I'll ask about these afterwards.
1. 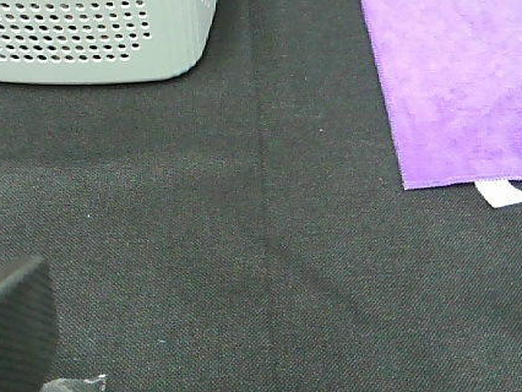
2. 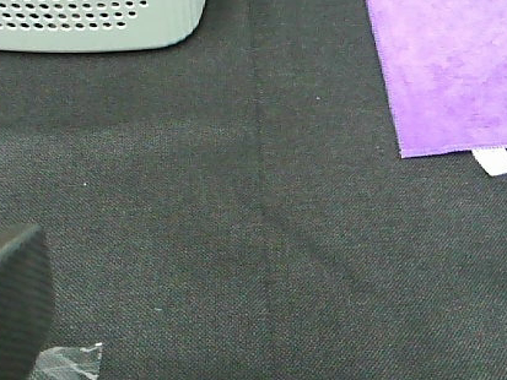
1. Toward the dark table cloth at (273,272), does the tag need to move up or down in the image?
down
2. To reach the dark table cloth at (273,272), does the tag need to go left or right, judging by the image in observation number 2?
left
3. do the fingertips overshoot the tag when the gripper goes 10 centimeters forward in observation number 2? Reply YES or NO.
NO.
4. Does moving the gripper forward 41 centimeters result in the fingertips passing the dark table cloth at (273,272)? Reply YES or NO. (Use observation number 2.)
YES.
